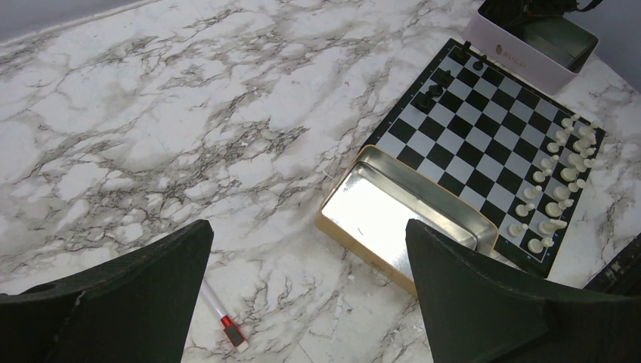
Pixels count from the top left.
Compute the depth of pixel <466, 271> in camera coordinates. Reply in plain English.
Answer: Pixel <466, 271> is at a depth of 3.5 inches.
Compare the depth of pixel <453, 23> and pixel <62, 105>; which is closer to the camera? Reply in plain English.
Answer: Of pixel <453, 23> and pixel <62, 105>, the camera is closer to pixel <62, 105>.
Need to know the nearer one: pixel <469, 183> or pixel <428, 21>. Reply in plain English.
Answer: Of pixel <428, 21> and pixel <469, 183>, the one nearer the lens is pixel <469, 183>.
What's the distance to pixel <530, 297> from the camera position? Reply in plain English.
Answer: In this image, the depth of pixel <530, 297> is roughly 2.4 inches.
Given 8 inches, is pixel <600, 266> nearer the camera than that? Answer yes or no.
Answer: no
